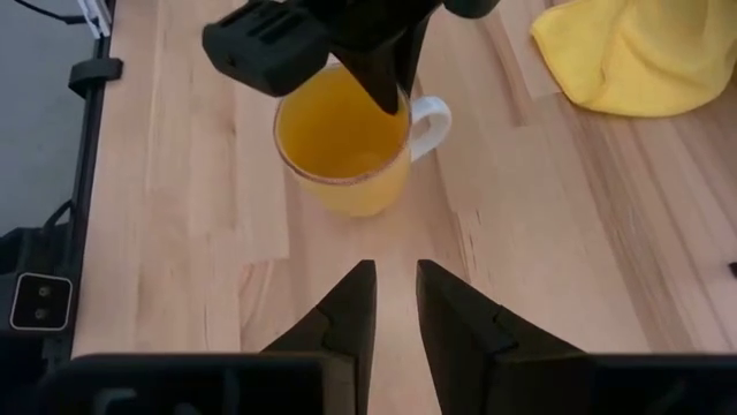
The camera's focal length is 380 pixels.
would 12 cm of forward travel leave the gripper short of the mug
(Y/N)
Y.
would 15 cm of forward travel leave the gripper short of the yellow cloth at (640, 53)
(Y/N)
Y.
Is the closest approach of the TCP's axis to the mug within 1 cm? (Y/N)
N.
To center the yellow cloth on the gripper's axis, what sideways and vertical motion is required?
Right: 22.8 cm / up: 6.9 cm.
